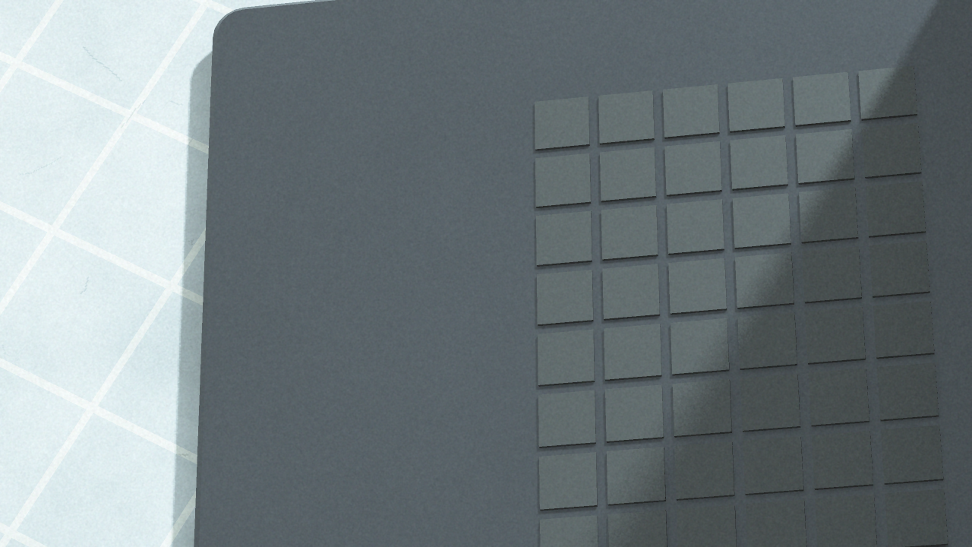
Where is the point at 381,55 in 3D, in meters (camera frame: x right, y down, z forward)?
(-0.031, -0.065, 1.027)

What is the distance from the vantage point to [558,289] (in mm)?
979

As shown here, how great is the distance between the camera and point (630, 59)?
1.01 metres

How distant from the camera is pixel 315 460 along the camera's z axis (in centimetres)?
97.0

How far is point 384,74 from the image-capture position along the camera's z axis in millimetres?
1023

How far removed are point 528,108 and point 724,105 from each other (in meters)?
0.06

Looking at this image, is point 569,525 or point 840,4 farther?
point 840,4

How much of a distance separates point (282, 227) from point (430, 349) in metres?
0.06

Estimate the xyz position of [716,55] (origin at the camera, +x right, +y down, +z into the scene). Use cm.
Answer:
(6.7, -6.4, 100.6)

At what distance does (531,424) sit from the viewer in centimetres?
96.3

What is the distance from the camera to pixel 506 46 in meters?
1.02

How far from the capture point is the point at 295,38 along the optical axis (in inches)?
40.74

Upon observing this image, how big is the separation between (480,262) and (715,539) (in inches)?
4.43

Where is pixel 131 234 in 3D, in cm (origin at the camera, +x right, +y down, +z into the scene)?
(-10.6, -1.2, 102.8)

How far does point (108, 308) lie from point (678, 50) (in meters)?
0.18

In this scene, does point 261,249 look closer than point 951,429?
No

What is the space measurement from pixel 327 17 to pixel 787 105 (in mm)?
145

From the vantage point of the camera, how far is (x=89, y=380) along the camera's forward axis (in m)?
1.01

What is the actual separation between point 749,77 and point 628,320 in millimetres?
84

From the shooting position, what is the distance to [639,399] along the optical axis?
0.96m
